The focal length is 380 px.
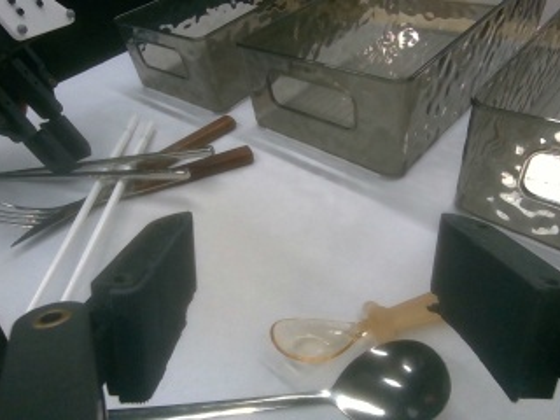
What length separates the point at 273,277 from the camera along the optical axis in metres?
0.231

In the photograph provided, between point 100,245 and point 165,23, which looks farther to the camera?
point 165,23

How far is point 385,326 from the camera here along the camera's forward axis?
7.45 inches

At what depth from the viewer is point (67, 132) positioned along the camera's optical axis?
0.330m

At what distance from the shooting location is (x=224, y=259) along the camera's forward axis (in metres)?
0.246

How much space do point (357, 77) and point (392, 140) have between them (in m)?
0.047

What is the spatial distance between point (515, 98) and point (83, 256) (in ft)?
1.029

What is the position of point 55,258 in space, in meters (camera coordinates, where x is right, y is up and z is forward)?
(-0.163, -0.035, 0.273)

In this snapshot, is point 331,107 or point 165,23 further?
point 165,23

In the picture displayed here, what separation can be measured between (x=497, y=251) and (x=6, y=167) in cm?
43.3

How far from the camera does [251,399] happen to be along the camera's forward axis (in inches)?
7.14

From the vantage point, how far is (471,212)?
0.234 meters

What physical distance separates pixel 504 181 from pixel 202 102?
0.286 meters

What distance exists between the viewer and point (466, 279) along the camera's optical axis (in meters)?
0.088

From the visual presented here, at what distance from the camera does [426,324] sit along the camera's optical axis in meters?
0.191

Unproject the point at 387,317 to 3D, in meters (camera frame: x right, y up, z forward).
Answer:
(0.054, -0.054, 0.192)

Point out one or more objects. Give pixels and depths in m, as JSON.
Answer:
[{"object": "bins", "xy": [364, 79], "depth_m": 0.233}, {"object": "amber spoon", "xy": [321, 338], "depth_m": 0.198}, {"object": "metal chopsticks", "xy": [109, 167], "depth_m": 0.315}, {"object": "metal spoon", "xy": [389, 375], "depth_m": 0.157}]

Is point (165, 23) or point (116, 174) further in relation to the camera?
point (165, 23)
